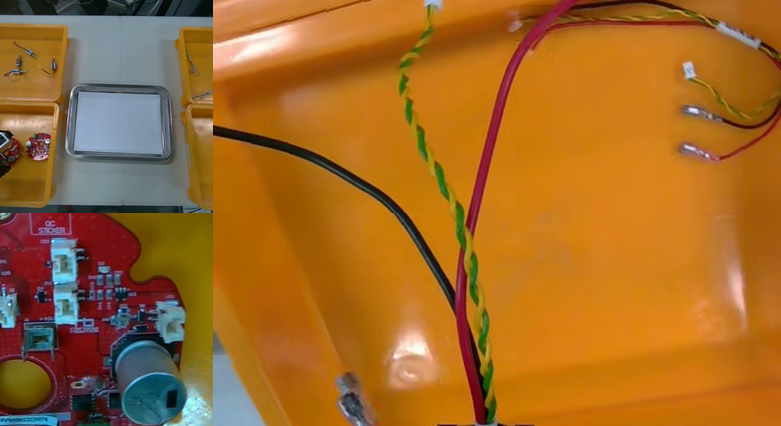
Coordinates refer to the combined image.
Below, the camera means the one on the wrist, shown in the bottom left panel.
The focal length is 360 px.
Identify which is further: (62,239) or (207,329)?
(207,329)

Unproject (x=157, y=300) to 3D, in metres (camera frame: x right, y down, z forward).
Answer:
(0.013, -0.005, 0.094)

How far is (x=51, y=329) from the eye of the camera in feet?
0.310

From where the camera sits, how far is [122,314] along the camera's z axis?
0.095 m

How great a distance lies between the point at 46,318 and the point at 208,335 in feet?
0.165

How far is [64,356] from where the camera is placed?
0.100 meters

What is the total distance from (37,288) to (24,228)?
0.051ft

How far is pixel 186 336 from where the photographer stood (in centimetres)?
11.1

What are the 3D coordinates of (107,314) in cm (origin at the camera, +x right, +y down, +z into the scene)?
(0.0, -0.1, 9.5)

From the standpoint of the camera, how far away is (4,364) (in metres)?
0.108

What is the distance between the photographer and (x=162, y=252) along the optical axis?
102 millimetres

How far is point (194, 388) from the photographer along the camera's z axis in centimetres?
11.8

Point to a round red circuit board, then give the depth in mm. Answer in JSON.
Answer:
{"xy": [32, 345], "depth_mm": 96}

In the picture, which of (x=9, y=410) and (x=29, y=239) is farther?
(x=9, y=410)

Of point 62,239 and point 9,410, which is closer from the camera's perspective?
point 62,239

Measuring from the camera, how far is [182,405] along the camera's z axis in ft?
0.292

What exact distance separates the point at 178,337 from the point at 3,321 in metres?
0.044

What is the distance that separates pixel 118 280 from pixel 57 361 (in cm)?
2.9
